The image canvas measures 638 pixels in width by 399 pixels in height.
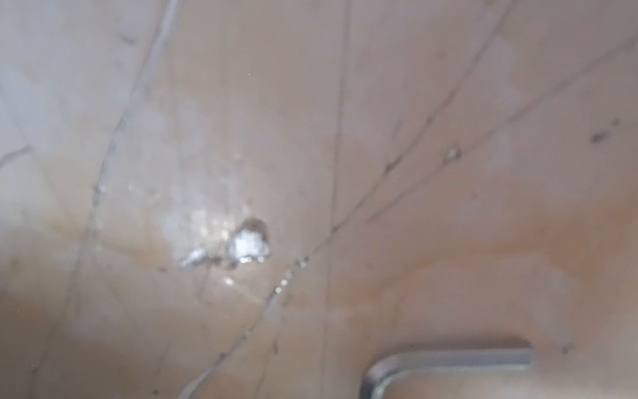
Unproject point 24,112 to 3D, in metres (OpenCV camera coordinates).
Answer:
(-0.039, -0.010, 0.067)

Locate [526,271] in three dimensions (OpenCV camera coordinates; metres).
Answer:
(0.032, 0.010, 0.065)

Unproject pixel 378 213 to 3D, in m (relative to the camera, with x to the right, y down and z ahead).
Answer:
(0.009, 0.002, 0.066)

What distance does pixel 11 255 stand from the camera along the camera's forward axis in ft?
0.250

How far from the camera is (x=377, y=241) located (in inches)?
2.65

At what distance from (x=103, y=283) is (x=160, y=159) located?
0.94 inches

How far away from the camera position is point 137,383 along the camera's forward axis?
8.3 centimetres

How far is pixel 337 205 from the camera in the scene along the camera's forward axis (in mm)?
66

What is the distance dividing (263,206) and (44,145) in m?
0.031

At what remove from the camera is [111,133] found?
2.62 inches

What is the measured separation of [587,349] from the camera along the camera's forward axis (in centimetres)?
6.9

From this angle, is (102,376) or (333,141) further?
(102,376)

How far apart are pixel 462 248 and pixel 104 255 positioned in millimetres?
56

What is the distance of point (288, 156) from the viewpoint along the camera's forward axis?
6.5cm

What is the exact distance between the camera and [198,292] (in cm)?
7.5

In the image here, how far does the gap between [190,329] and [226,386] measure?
13 mm

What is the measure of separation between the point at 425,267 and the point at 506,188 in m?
0.016

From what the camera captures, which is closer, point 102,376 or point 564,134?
point 564,134

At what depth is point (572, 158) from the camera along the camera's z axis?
0.195 ft
